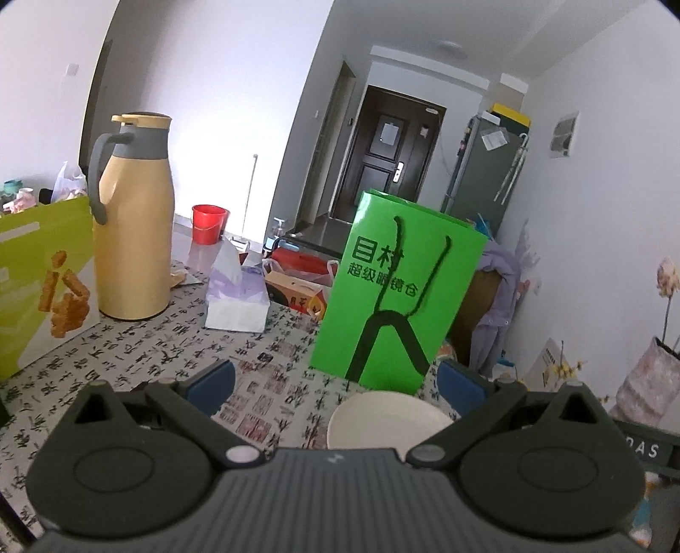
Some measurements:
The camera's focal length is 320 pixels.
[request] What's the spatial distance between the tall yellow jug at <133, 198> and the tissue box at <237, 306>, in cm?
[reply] ~24.4 centimeters.
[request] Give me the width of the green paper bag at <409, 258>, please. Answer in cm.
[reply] ~18.0 centimeters.
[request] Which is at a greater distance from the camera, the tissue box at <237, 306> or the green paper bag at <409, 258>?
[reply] The tissue box.
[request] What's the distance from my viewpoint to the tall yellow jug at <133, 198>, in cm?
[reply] ~38.5 centimeters.
